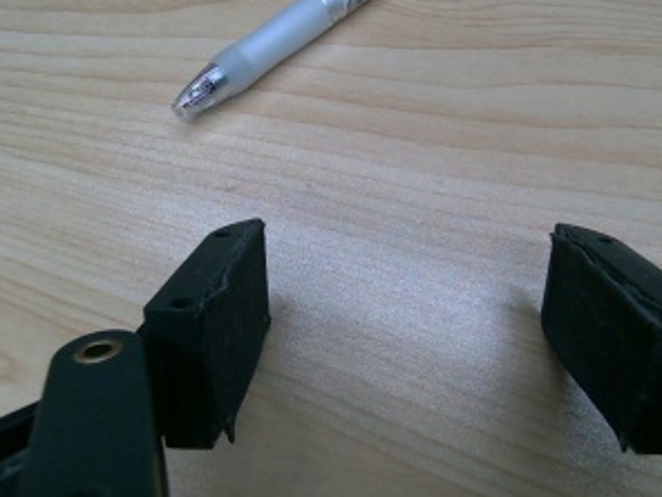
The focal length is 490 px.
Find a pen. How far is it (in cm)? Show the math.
Location: (285, 34)
Edge pixels: (273, 19), (295, 52)
Size in the image = √((295 - 273)² + (52 - 19)²) = 40 px
True size ≈ 1.1 cm
Depth = focal length × true size / size in the image = 490 × 1.1 / 40 = 13.5 cm
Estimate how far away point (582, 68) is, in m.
0.15
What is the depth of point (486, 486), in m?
0.09
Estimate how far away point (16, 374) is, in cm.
10.1
